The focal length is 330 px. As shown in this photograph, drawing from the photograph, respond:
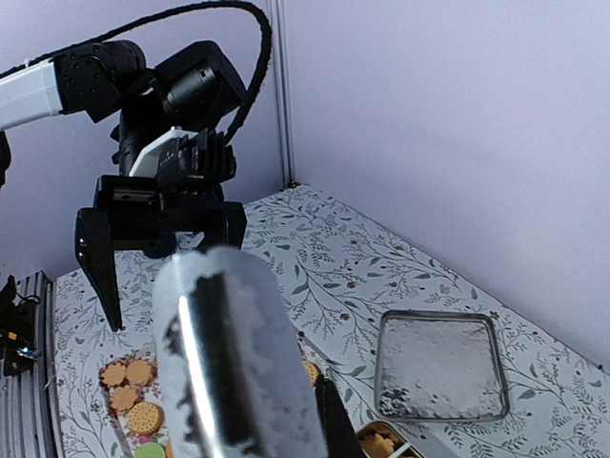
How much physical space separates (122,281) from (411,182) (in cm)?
61.2

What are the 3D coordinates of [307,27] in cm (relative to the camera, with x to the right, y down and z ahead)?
(0.3, -46.5, 65.9)

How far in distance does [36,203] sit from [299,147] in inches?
27.08

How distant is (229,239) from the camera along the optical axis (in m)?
0.242

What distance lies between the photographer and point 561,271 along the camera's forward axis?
0.388 meters

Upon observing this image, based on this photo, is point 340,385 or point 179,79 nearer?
point 179,79

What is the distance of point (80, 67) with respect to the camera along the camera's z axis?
0.654ft

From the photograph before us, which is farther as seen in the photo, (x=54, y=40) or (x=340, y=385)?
(x=54, y=40)

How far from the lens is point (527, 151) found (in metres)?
0.386

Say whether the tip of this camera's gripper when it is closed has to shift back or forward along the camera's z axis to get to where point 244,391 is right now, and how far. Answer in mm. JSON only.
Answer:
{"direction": "back", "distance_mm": 28}

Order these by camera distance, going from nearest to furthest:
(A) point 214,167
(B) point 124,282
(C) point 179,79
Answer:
(A) point 214,167
(C) point 179,79
(B) point 124,282

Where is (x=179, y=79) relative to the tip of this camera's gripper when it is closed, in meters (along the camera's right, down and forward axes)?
(-0.104, -0.172, 0.138)

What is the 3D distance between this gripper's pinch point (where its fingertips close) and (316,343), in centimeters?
38.3

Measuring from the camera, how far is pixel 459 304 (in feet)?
1.627

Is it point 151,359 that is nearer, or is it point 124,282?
point 151,359

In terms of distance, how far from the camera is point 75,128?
549 millimetres

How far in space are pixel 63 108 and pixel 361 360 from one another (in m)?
0.463

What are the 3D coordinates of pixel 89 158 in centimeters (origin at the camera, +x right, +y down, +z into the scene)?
(-47.8, -15.0, 59.4)

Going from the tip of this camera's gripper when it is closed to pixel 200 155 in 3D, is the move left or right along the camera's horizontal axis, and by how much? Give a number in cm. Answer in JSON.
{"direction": "left", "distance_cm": 5.6}

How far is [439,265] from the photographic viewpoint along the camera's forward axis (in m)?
0.583

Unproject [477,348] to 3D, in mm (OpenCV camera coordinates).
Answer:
(256, 180, 414)

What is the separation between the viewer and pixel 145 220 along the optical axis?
22.9cm

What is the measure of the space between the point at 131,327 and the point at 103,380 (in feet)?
0.394

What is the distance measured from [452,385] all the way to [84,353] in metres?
0.572

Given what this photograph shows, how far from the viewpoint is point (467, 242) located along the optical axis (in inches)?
21.01

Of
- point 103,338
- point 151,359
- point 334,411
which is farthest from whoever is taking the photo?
point 103,338

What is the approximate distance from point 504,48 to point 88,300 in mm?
840
